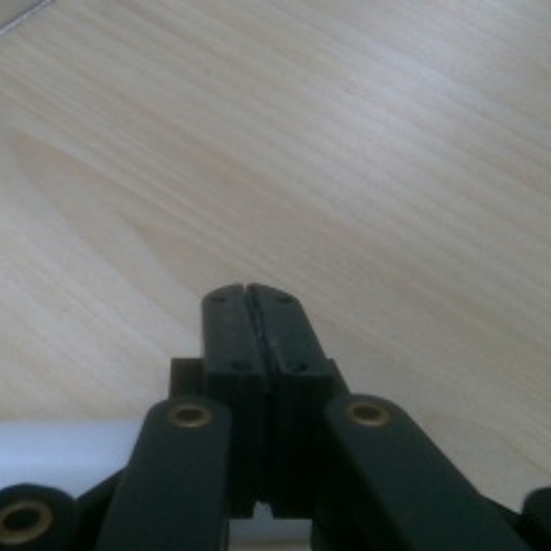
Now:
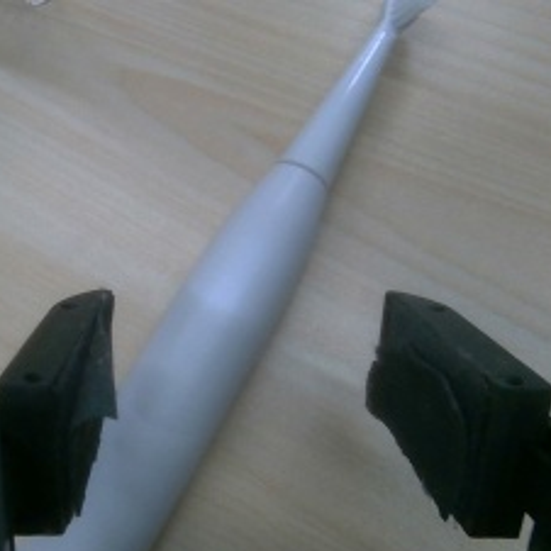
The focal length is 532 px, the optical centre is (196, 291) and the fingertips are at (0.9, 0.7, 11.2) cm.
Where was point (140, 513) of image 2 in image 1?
out of view
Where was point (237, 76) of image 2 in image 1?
[131, 165]
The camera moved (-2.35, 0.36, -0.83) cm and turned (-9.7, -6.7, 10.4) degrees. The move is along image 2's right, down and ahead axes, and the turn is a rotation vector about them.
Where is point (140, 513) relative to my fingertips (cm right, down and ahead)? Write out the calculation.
Match in image 1: out of view, so can't triangulate
Depth: about 12.2 cm
Right of the camera = (x - centre x) * depth / focal length = (140 - 196) * 12.2 / 532 = -1.3 cm
Down from the camera = (y - centre y) * depth / focal length = (513 - 291) * 12.2 / 532 = 5.1 cm
Offset = (right, down, depth) - fingertips = (-1.3, 5.1, 12.2) - (0.9, 0.7, 11.2) = (-2.2, 4.4, 1.0) cm
Would the fingertips close on that exact spot? no
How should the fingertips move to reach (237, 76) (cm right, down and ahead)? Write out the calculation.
Match in image 1: (131, 165)
Lens distortion: small
Without the rotation = (131, 165) rotated by (9.7, 6.7, -10.4) degrees = (160, 76)
Disparity in x = 160 - 237 = -77 px
Pixels from centre = 160 - 196 = -36 px
Depth = (focal length * move right - pixels from centre * move ahead) / disparity = (532 * (-2.35) - (-36) * (-0.83)) / (-77) = (-1250.2 - 29.88) / (-77) = -1280.08 / (-77) = 16.6 cm
Right of the camera = (x - centre x) * depth / focal length = (237 - 196) * 16.6 / 532 = 1.3 cm
Down from the camera = (y - centre y) * depth / focal length = (76 - 291) * 16.6 / 532 = -6.7 cm
Offset = (right, down, depth) - fingertips = (1.3, -6.7, 16.6) - (0.9, 0.7, 11.2) = (0.4, -7.4, 5.4) cm
Would the fingertips close on that exact spot? no
